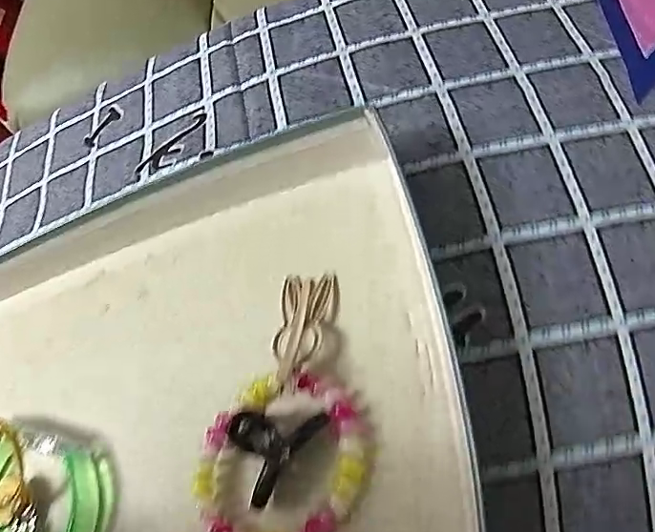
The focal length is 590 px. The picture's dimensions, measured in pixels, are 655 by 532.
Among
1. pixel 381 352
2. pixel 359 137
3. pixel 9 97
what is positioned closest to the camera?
pixel 381 352

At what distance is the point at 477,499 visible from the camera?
15.5cm

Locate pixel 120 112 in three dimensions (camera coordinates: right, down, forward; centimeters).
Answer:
(-11.8, -9.7, 33.2)

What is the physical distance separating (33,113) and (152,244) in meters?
0.332

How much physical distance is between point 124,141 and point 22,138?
10.6 cm

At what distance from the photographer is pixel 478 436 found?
19.2cm

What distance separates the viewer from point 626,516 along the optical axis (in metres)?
0.165

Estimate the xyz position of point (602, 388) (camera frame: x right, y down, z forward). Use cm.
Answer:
(9.8, 3.6, 18.7)

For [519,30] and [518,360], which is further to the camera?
[519,30]

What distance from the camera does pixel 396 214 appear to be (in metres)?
0.239

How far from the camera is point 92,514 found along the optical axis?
0.216 metres

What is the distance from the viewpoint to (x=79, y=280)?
0.917 ft

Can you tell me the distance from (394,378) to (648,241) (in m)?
0.115

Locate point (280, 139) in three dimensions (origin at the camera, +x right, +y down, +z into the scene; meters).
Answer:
(-0.017, -0.051, 0.234)

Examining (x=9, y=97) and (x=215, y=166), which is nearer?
(x=215, y=166)

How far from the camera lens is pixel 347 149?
0.243 meters

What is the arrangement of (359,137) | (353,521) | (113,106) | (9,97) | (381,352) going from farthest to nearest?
(9,97) → (113,106) → (359,137) → (381,352) → (353,521)

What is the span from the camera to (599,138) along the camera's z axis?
9.05 inches

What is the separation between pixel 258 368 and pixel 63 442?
0.100 metres

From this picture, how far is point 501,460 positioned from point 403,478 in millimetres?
35

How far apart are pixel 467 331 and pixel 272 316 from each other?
77 millimetres

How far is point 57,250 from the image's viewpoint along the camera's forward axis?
0.269 meters

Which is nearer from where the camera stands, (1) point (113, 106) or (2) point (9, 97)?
(1) point (113, 106)
